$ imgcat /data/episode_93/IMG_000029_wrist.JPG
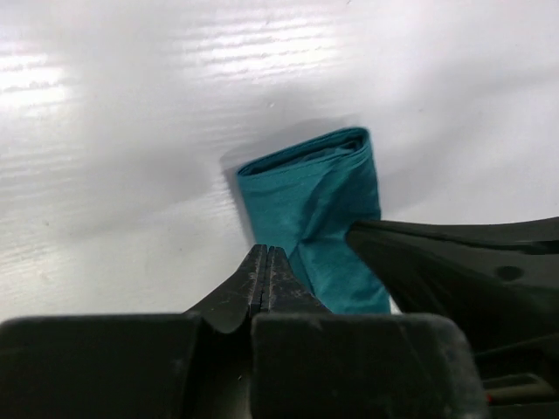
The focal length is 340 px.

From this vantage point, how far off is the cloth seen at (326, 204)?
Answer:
19.8 cm
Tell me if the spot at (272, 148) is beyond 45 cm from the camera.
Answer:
no
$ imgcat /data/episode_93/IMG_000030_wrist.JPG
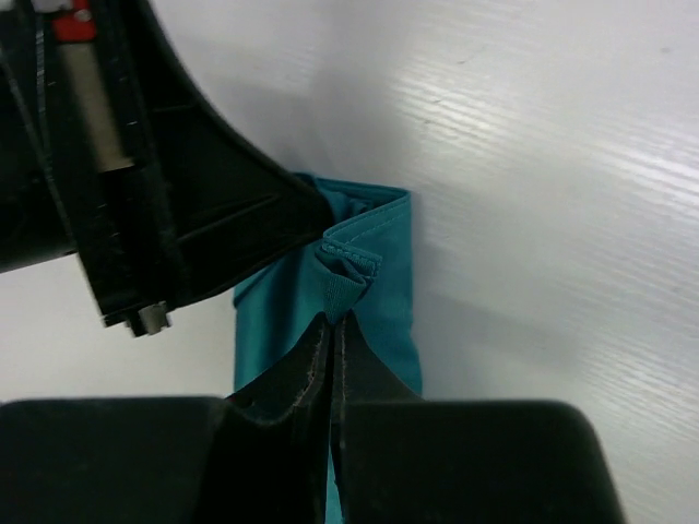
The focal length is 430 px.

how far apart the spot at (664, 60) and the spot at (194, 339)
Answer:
25.1 cm
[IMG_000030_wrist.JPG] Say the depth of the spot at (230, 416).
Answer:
3.6 cm
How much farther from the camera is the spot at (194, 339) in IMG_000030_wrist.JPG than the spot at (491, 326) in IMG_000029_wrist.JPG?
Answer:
11.5 cm
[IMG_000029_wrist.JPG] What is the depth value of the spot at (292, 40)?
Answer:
17.2 cm
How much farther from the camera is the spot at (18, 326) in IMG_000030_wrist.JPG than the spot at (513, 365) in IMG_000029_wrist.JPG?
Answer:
18.7 cm
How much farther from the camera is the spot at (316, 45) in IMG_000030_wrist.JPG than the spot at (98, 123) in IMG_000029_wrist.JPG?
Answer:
4.3 cm
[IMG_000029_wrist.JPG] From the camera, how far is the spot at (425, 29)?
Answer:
20.4 cm
